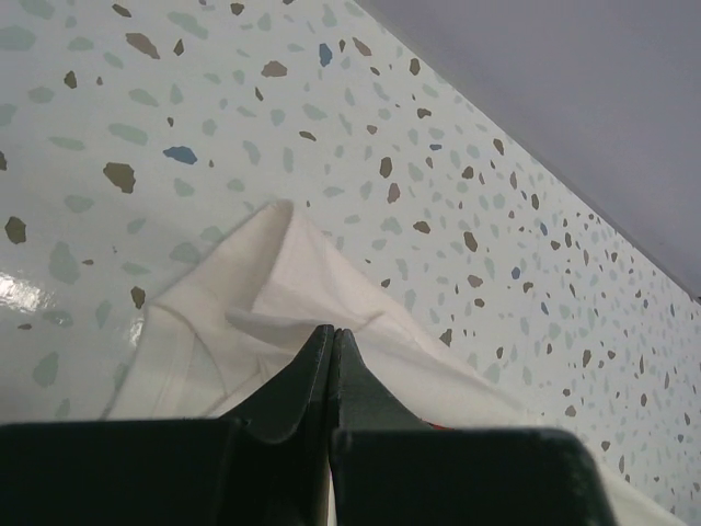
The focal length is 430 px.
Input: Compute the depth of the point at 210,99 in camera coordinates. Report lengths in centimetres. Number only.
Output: 28.4
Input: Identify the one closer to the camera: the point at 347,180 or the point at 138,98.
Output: point at 138,98
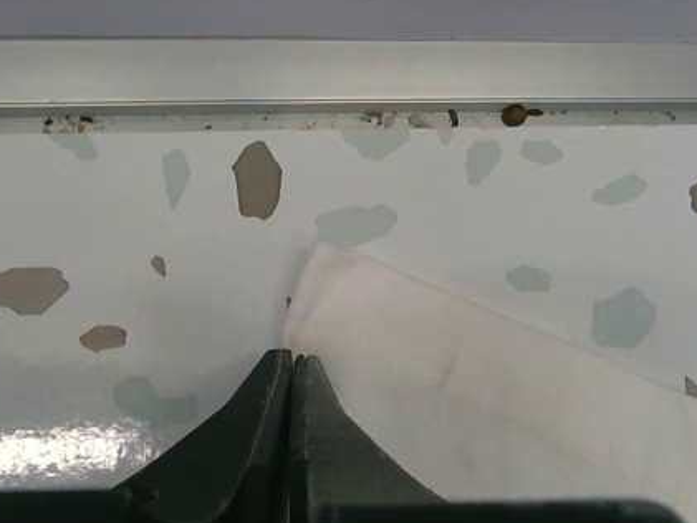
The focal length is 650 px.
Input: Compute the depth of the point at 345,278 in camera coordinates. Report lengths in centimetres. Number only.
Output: 16.1
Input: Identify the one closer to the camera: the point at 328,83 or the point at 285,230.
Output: point at 285,230
